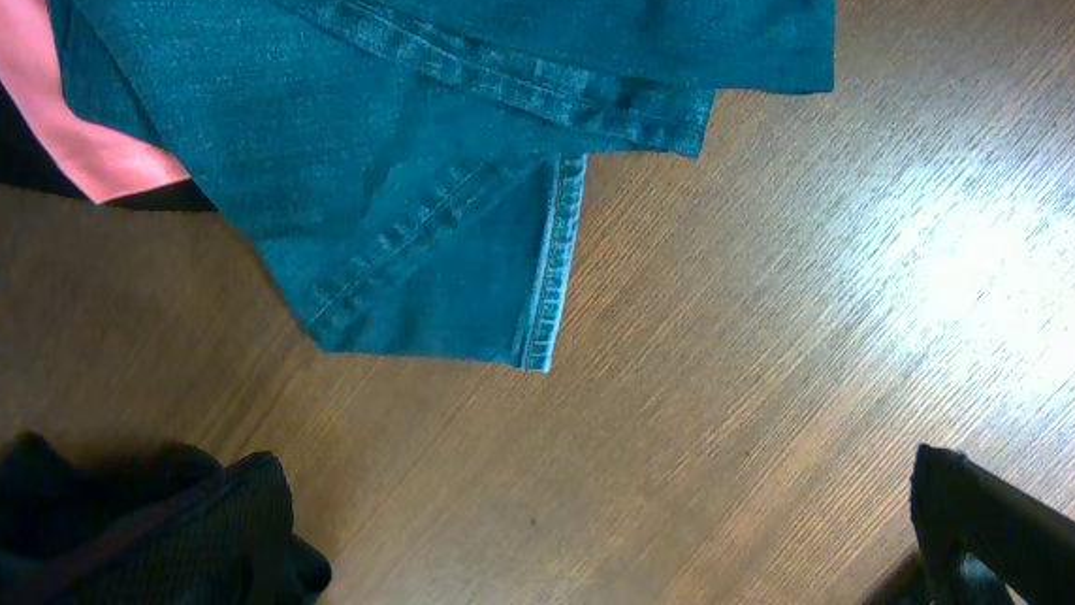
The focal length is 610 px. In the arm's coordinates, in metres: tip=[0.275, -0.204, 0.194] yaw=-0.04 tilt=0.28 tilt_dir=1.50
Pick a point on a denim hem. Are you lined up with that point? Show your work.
Denim hem: at (550, 293)
Spot straight below the gripper: (578, 274)
Error right in the image ~ -0.014 m
Error up in the image ~ -0.007 m
Image right, in the arm's axes = (cos(yaw), sin(yaw)) = (cos(-0.04), sin(-0.04)) = (0.999, -0.040)
Image up, in the arm's axes = (-sin(yaw), cos(yaw)) = (0.040, 0.999)
Move = error right * image right + error up * image up = -0.014 * (0.999, -0.040) + (-0.007) * (0.040, 0.999) = (-0.014, -0.006) m
Goal = tip + move = (0.275, -0.204) + (-0.014, -0.006) = (0.261, -0.210) m
Length of the move = sqrt((-0.014)**2 + (-0.006)**2) = 0.015 m
Lined up (within 0.02 m)? 0.015 < 0.02, so yes
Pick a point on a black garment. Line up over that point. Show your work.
Black garment: at (17, 163)
Spot straight below the gripper: (578, 274)
Error right in the image ~ -0.220 m
Error up in the image ~ 0.052 m
Image right, in the arm's axes = (cos(yaw), sin(yaw)) = (cos(-0.04), sin(-0.04)) = (0.999, -0.040)
Image up, in the arm's axes = (-sin(yaw), cos(yaw)) = (0.040, 0.999)
Move = error right * image right + error up * image up = -0.220 * (0.999, -0.040) + 0.052 * (0.040, 0.999) = (-0.218, 0.061) m
Goal = tip + move = (0.275, -0.204) + (-0.218, 0.061) = (0.057, -0.143) m
Length of the move = sqrt((-0.218)**2 + 0.061**2) = 0.226 m
Already lined up (within 0.02 m)? 0.226 >= 0.02, so no
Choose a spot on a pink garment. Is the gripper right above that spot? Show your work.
Pink garment: at (110, 163)
Spot straight below the gripper: (578, 274)
Error right in the image ~ -0.183 m
Error up in the image ~ 0.053 m
Image right, in the arm's axes = (cos(yaw), sin(yaw)) = (cos(-0.04), sin(-0.04)) = (0.999, -0.040)
Image up, in the arm's axes = (-sin(yaw), cos(yaw)) = (0.040, 0.999)
Move = error right * image right + error up * image up = -0.183 * (0.999, -0.040) + 0.053 * (0.040, 0.999) = (-0.181, 0.060) m
Goal = tip + move = (0.275, -0.204) + (-0.181, 0.060) = (0.094, -0.144) m
Length of the move = sqrt((-0.181)**2 + 0.060**2) = 0.191 m
Lined up (within 0.02 m)? 0.191 >= 0.02, so no
